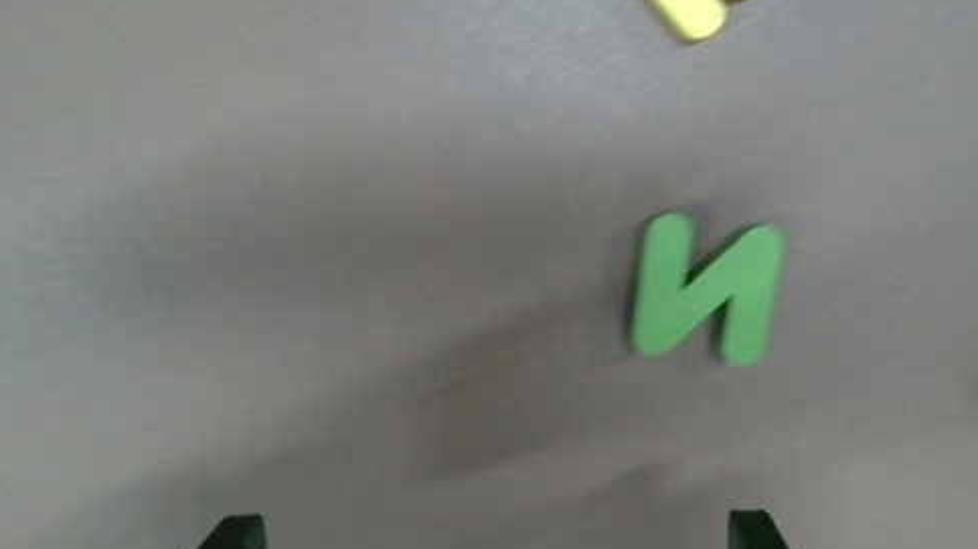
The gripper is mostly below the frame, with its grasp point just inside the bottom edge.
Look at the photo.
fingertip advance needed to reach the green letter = 1.3 centimetres
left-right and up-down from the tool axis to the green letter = right 5.1 centimetres / up 4.9 centimetres
